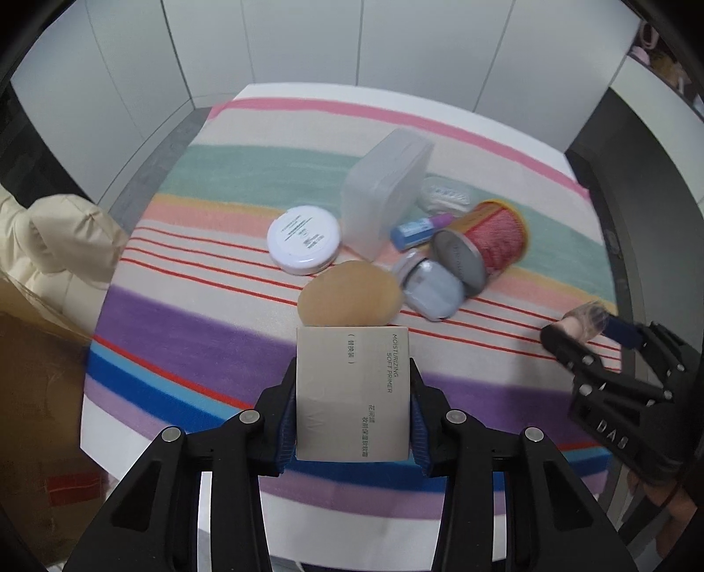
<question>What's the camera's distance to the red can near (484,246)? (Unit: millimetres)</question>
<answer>Roughly 157 mm.</answer>
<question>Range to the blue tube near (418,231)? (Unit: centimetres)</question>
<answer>That's 20.0 cm.</answer>
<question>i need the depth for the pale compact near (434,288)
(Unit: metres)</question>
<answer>Roughly 0.186 m.</answer>
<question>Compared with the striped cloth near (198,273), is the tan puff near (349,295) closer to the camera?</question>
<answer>Yep</answer>
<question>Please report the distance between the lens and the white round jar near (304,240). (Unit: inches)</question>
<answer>Around 7.6 in.</answer>
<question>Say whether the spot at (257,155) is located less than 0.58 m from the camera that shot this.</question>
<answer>Yep</answer>
